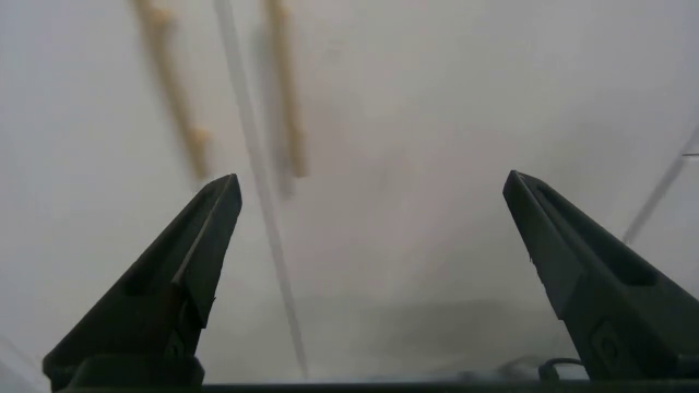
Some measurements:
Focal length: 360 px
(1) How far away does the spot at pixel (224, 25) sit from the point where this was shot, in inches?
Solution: 9 in
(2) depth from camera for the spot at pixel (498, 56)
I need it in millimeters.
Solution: 248 mm
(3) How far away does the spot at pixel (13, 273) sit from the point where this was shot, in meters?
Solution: 0.36 m
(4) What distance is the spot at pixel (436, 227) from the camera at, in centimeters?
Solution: 36 cm
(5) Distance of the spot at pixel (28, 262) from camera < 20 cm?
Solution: no
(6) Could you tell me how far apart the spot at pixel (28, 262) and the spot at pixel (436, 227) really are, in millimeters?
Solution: 417 mm
